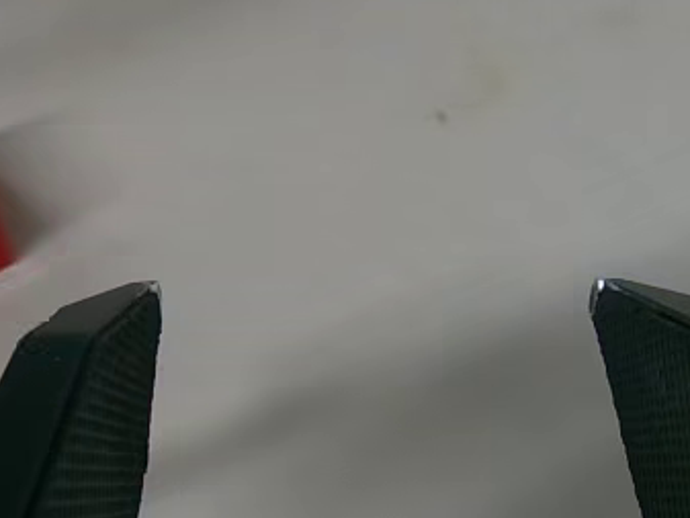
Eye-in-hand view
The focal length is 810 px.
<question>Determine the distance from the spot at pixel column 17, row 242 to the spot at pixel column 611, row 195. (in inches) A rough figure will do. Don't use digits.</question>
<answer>Five inches</answer>
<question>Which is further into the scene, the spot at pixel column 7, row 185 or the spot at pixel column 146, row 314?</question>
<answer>The spot at pixel column 7, row 185</answer>
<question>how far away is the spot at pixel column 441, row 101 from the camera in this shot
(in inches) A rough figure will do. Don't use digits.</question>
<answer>Seven inches</answer>
